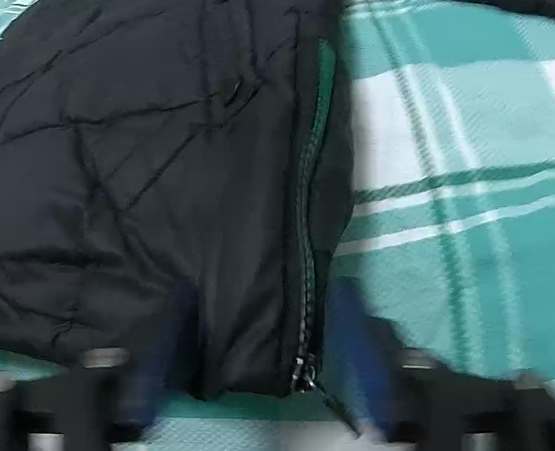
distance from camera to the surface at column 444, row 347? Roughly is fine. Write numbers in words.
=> Fourteen centimetres
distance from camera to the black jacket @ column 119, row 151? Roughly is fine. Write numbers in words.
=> Seventeen centimetres
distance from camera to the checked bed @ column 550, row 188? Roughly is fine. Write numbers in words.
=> Fifteen centimetres
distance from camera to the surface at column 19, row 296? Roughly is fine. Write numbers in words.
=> Seventeen centimetres
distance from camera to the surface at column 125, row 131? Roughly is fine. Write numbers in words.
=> Eighteen centimetres
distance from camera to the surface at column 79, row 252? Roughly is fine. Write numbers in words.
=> Sixteen centimetres
